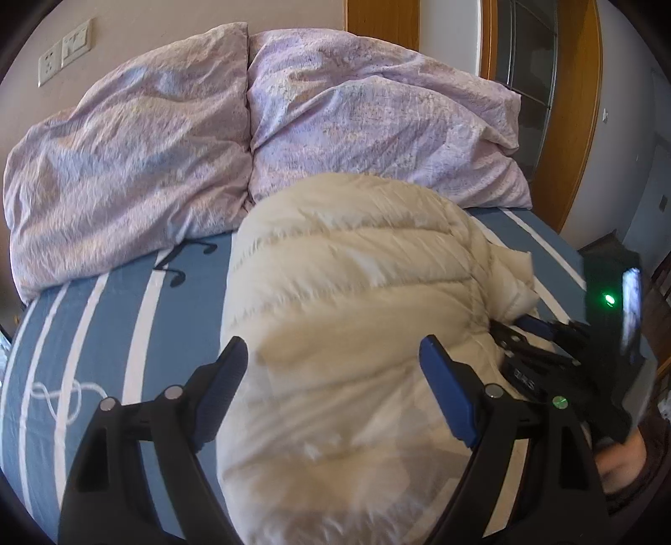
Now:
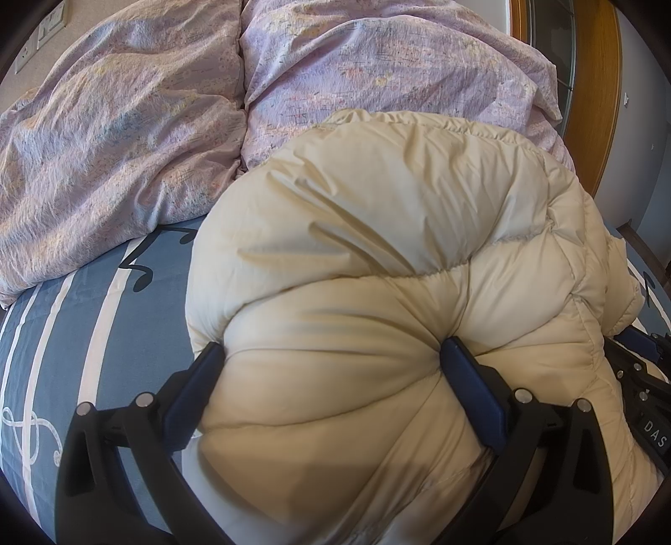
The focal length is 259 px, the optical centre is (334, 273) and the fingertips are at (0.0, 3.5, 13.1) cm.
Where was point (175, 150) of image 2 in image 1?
[201, 185]
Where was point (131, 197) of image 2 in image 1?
[165, 217]
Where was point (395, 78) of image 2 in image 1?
[362, 134]
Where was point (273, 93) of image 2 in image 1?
[273, 143]
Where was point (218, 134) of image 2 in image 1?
[231, 173]
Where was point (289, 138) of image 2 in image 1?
[284, 180]
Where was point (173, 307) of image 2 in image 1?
[205, 301]
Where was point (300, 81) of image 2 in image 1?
[293, 135]
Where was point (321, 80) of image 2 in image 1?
[308, 136]
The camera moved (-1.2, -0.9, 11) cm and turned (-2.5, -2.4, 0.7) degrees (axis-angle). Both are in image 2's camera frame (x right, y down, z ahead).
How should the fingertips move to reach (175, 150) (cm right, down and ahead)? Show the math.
In image 1: (201, 185)
Lens distortion: too large to triangulate
Estimated depth ≈ 21.4 cm
Right of the camera ≈ -16.9 cm
Down from the camera ≈ -13.1 cm
From the fingertips = (right, down, depth) - fingertips = (-16.9, -13.1, 21.4) - (0.0, 3.5, 13.1) = (-16.9, -16.6, 8.3) cm
If I closed now, would that point be between the fingertips? no
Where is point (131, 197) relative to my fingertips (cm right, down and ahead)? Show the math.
In image 1: (165, 217)
Lens distortion: too large to triangulate
Estimated depth ≈ 20.9 cm
Right of the camera ≈ -22.3 cm
Down from the camera ≈ -8.4 cm
From the fingertips = (right, down, depth) - fingertips = (-22.3, -8.4, 20.9) - (0.0, 3.5, 13.1) = (-22.3, -11.9, 7.8) cm
If I closed now, would that point be between the fingertips? no
